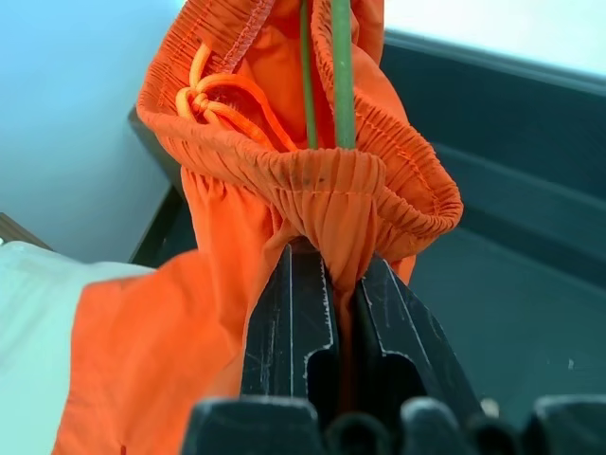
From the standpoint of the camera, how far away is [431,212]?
9.7cm

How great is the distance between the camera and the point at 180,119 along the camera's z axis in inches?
4.42

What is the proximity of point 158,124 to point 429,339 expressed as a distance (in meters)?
0.099

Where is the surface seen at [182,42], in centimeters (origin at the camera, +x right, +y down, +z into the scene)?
(-4.1, -6.5, 13.1)

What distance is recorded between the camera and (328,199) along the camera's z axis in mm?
67

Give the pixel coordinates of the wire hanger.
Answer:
(343,76)

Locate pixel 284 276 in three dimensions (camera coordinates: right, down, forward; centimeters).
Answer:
(-0.2, 0.9, 6.8)

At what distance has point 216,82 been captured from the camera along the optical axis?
0.132 meters

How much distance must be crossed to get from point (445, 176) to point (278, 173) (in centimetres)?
5.0

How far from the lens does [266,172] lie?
2.93 inches

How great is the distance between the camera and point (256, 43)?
138 millimetres

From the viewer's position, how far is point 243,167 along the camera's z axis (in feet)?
0.279

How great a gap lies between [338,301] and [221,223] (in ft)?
0.202

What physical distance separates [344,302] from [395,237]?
0.023 meters

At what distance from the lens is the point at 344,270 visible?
0.232 feet

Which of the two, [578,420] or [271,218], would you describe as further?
[271,218]

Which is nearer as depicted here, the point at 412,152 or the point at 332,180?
the point at 332,180

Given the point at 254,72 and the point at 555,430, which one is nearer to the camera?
the point at 555,430
